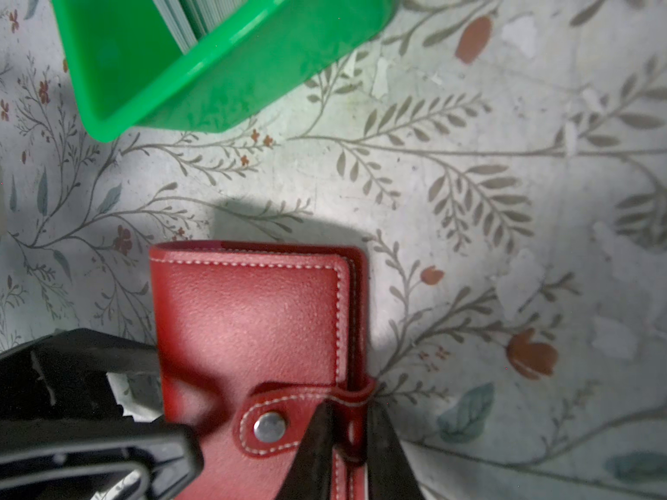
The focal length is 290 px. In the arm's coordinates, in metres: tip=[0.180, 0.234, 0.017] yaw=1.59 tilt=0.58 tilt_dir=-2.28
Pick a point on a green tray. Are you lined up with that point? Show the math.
Green tray: at (310, 40)
Going straight down, the gripper lands at: (349, 418)
Offset right in the picture: about -0.005 m
Offset up in the picture: about 0.103 m
Picture right, in the arm's axes = (cos(yaw), sin(yaw)) = (cos(1.59), sin(1.59)) = (-0.019, 1.000)
Picture up, in the arm's axes = (-sin(yaw), cos(yaw)) = (-1.000, -0.019)
Move = offset right * picture right + offset up * picture up = -0.005 * (-0.019, 1.000) + 0.103 * (-1.000, -0.019) = (-0.103, -0.007) m
Target = tip + move = (0.180, 0.234) + (-0.103, -0.007) = (0.077, 0.227) m
Distance to move = sqrt((-0.103)^2 + (-0.007)^2) = 0.103 m
Lined up (within 0.02 m)? 0.103 >= 0.02, so no
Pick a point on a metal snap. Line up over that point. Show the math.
Metal snap: at (269, 426)
Going straight down, the gripper lands at: (349, 418)
Offset right in the picture: about -0.022 m
Offset up in the picture: about -0.002 m
Picture right, in the arm's axes = (cos(yaw), sin(yaw)) = (cos(1.59), sin(1.59)) = (-0.019, 1.000)
Picture up, in the arm's axes = (-sin(yaw), cos(yaw)) = (-1.000, -0.019)
Move = offset right * picture right + offset up * picture up = -0.022 * (-0.019, 1.000) + (-0.002) * (-1.000, -0.019) = (0.002, -0.022) m
Target = tip + move = (0.180, 0.234) + (0.002, -0.022) = (0.182, 0.212) m
Distance to move = sqrt(0.002^2 + (-0.022)^2) = 0.022 m
Lined up before the move (within 0.02 m)? 0.022 >= 0.02, so no
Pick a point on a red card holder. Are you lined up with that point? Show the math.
Red card holder: at (261, 309)
Going straight down, the gripper lands at: (349, 418)
Offset right in the picture: about -0.025 m
Offset up in the picture: about 0.034 m
Picture right, in the arm's axes = (cos(yaw), sin(yaw)) = (cos(1.59), sin(1.59)) = (-0.019, 1.000)
Picture up, in the arm's axes = (-sin(yaw), cos(yaw)) = (-1.000, -0.019)
Move = offset right * picture right + offset up * picture up = -0.025 * (-0.019, 1.000) + 0.034 * (-1.000, -0.019) = (-0.034, -0.026) m
Target = tip + move = (0.180, 0.234) + (-0.034, -0.026) = (0.146, 0.208) m
Distance to move = sqrt((-0.034)^2 + (-0.026)^2) = 0.043 m
Lined up (within 0.02 m)? 0.043 >= 0.02, so no
